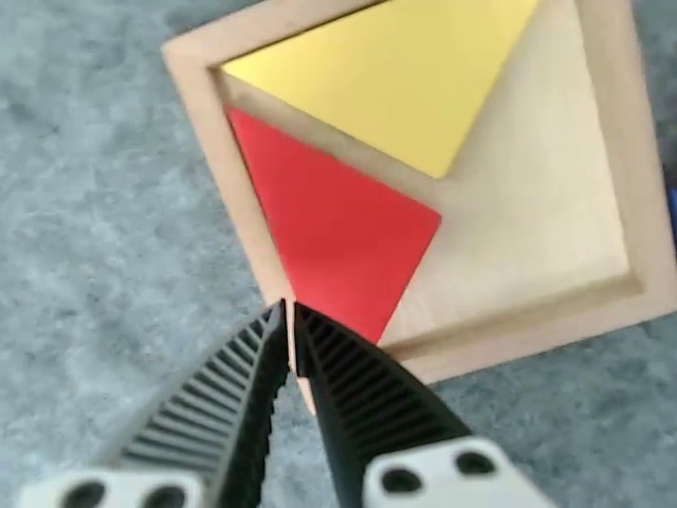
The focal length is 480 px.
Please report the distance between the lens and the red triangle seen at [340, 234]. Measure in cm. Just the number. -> 14.1
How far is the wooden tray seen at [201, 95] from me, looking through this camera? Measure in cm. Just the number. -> 13.5
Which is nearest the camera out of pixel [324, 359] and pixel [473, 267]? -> pixel [324, 359]
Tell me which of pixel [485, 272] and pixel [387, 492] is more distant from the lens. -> pixel [485, 272]
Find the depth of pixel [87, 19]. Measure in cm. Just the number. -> 13.8
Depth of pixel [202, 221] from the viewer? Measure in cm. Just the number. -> 15.1
